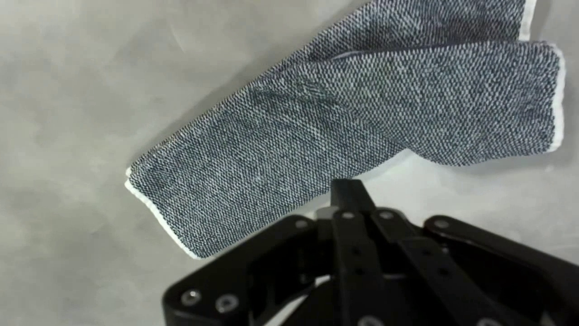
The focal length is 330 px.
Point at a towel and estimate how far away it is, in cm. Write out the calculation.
Position in the image: (425, 77)
Endpoints: (127, 178), (555, 47)
Size in the image = sqrt((555 - 127)**2 + (178 - 47)**2) = 448 px
Actual size ~ 39.9 cm
Depth = focal length * actual size / size in the image = 330 * 39.9 / 448 = 29.4 cm
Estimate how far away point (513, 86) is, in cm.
27.7
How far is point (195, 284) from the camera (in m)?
0.090
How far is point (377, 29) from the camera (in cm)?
29.3
